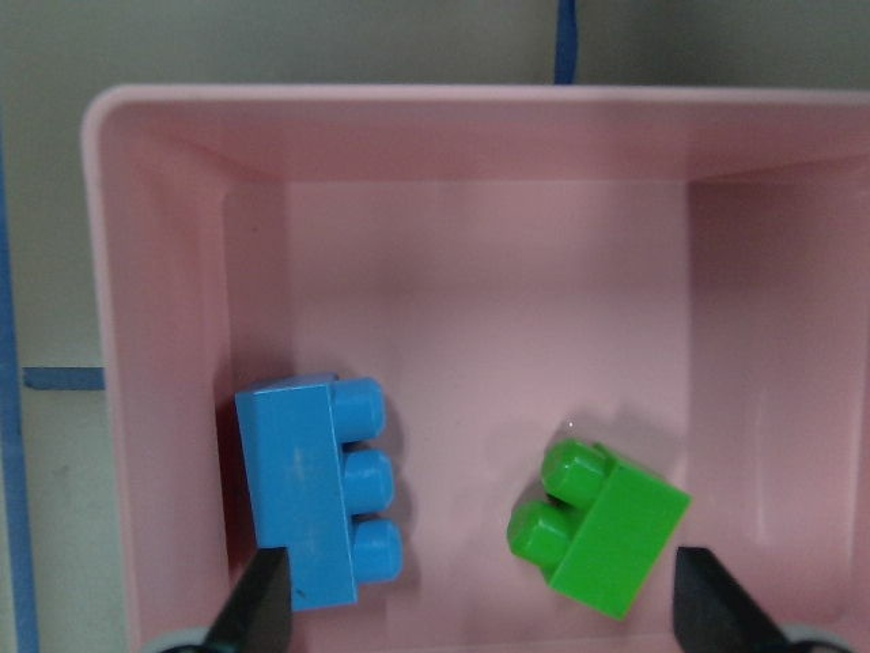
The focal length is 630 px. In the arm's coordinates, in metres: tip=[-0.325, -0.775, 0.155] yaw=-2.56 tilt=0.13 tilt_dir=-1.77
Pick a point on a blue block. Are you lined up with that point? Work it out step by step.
Blue block: at (313, 486)
Where the gripper would land: (439, 437)
Error right in the picture ≈ -0.058 m
Error up in the picture ≈ -0.012 m
Picture right, in the arm's axes = (cos(yaw), sin(yaw)) = (cos(-2.56), sin(-2.56)) = (-0.836, -0.549)
Picture up, in the arm's axes = (-sin(yaw), cos(yaw)) = (0.549, -0.836)
Move = error right · picture right + error up · picture up = -0.058 · (-0.836, -0.549) + (-0.012) · (0.549, -0.836) = (0.042, 0.042) m
New position = tip + move = (-0.325, -0.775) + (0.042, 0.042) = (-0.283, -0.733) m
Length of the move = √(0.042² + 0.042²) = 0.059 m
Lined up (within 0.02 m)? 0.059 ≥ 0.02, so no
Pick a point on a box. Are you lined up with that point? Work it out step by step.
Box: at (630, 268)
Where the gripper would land: (439, 437)
Error right in the picture ≈ 0.097 m
Error up in the picture ≈ 0.082 m
Picture right, in the arm's axes = (cos(yaw), sin(yaw)) = (cos(-2.56), sin(-2.56)) = (-0.836, -0.549)
Picture up, in the arm's axes = (-sin(yaw), cos(yaw)) = (0.549, -0.836)
Move = error right · picture right + error up · picture up = 0.097 · (-0.836, -0.549) + 0.082 · (0.549, -0.836) = (-0.036, -0.122) m
New position = tip + move = (-0.325, -0.775) + (-0.036, -0.122) = (-0.361, -0.897) m
Length of the move = √((-0.036)² + (-0.122)²) = 0.127 m
Lined up (within 0.02 m)? 0.127 ≥ 0.02, so no
